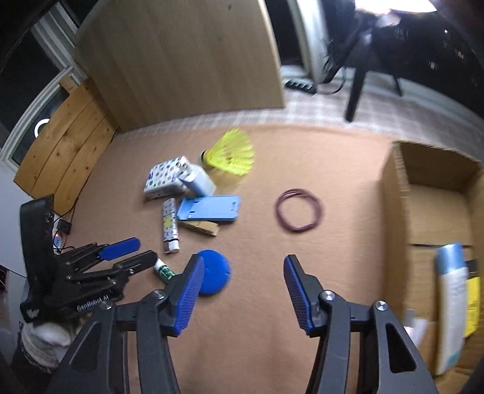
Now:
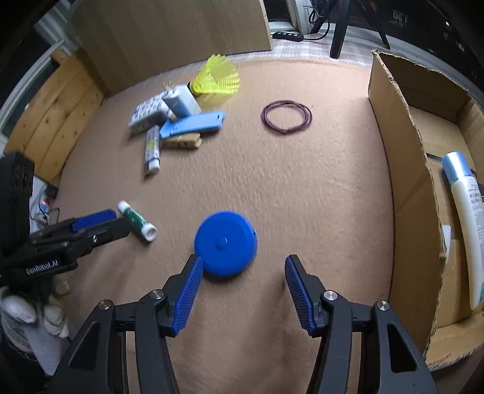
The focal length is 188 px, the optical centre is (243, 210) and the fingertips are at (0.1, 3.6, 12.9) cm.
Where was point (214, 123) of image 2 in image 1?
[230, 214]
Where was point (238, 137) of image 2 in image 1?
[253, 230]
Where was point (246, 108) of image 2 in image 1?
[260, 194]
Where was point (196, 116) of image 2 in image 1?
[212, 198]
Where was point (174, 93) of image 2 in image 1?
[189, 175]
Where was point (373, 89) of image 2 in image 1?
[385, 176]
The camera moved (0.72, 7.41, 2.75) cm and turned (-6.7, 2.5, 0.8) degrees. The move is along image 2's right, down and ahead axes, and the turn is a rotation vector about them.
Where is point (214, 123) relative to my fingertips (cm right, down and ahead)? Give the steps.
In image 1: (230, 214)
Lens distortion: too large to triangulate
Estimated depth ≈ 19.1 cm
Right of the camera ≈ -3.2 cm
Down from the camera ≈ -9.7 cm
Offset = (right, down, depth) - fingertips = (-3.2, -9.7, 19.1) - (0.1, 3.6, 12.9) = (-3.3, -13.3, 6.2) cm
Between the fingers? no
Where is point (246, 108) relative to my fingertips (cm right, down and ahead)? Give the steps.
In image 1: (260, 194)
Lens distortion: too large to triangulate
Estimated depth ≈ 19.9 cm
Right of the camera ≈ 0.3 cm
Down from the camera ≈ -12.0 cm
Offset = (right, down, depth) - fingertips = (0.3, -12.0, 19.9) - (0.1, 3.6, 12.9) = (0.2, -15.6, 7.0) cm
Between the fingers? no
